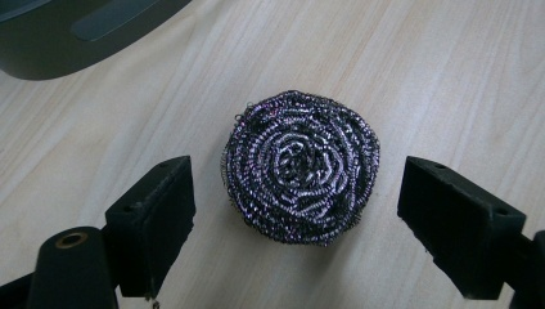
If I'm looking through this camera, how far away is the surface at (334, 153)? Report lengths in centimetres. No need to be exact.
10 cm

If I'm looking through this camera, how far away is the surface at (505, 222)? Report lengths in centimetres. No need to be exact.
6 cm

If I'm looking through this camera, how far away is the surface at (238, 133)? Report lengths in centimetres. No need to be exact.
10 cm

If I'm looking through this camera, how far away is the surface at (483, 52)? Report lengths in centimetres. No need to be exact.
15 cm

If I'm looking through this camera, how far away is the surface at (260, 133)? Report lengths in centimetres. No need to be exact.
10 cm

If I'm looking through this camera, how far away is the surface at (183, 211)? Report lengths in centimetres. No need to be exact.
9 cm

